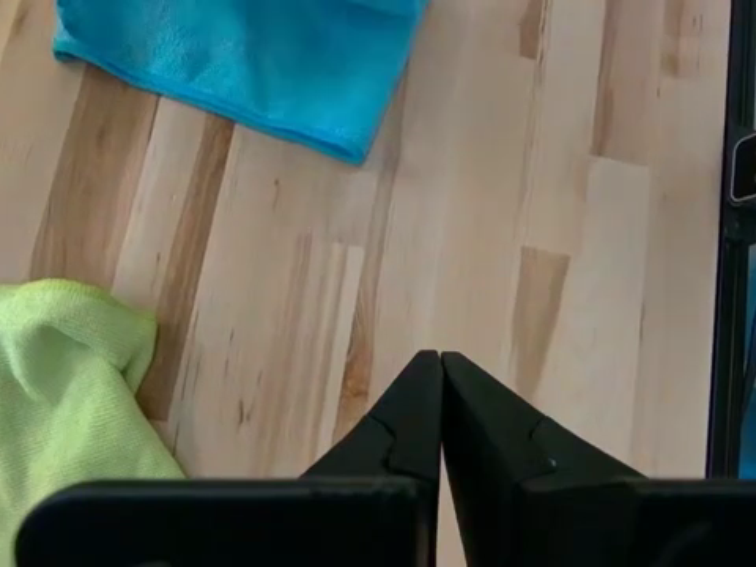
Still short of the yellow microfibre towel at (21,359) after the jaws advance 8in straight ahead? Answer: No.
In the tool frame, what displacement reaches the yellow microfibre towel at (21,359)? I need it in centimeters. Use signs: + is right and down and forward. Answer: [-19.1, 5.9, 11.7]
